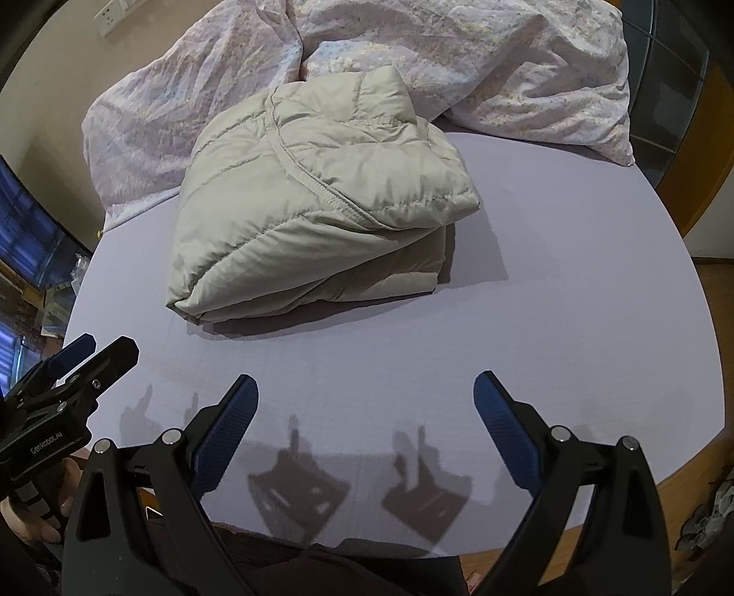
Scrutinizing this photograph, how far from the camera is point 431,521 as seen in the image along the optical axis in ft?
0.56

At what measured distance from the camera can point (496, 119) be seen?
332 millimetres

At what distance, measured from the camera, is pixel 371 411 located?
22.3cm

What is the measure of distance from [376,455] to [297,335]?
0.13m

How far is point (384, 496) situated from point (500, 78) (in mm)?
528

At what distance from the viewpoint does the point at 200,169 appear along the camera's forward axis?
0.24 metres

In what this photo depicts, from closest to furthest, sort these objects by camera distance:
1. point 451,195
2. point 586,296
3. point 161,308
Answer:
point 451,195 < point 586,296 < point 161,308

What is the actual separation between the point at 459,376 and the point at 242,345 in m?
0.21

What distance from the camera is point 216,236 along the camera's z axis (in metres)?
0.20

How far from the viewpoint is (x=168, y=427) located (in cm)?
23.5

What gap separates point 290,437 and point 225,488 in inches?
3.73

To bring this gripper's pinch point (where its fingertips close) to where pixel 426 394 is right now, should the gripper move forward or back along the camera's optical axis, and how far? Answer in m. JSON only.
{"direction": "forward", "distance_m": 0.093}

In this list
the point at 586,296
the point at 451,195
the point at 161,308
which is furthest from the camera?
the point at 161,308

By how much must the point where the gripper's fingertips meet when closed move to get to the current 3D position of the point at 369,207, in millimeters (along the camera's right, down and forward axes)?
(2, -98, 57)

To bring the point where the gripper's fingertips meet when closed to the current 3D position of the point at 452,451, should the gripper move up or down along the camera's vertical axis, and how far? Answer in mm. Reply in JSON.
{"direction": "down", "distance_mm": 87}

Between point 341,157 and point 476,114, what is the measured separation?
29.0cm

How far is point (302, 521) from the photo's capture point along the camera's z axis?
184mm

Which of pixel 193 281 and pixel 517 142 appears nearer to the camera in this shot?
pixel 193 281

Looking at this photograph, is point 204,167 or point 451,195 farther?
point 204,167

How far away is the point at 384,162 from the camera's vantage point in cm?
18.9

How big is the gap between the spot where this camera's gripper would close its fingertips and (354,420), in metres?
0.11

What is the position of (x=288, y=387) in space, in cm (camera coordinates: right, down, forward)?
(-7.0, 8.1, 24.2)

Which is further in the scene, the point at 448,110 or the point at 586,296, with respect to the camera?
the point at 448,110

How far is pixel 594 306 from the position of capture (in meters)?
0.23

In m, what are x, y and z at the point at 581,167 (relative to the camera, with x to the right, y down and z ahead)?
(0.345, -0.210, 0.314)

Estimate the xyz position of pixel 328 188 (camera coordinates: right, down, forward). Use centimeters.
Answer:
(-2.6, -7.8, 18.7)

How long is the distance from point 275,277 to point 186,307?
103 mm
